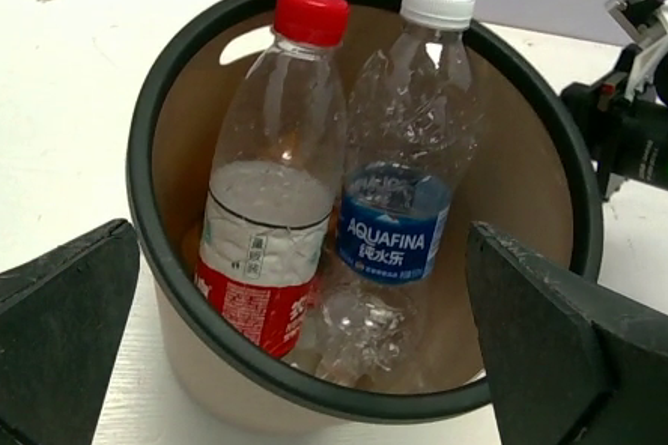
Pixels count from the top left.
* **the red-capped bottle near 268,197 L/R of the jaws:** left
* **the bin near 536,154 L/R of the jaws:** right
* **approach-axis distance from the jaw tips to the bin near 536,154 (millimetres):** 105
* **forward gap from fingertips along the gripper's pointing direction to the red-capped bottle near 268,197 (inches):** 3
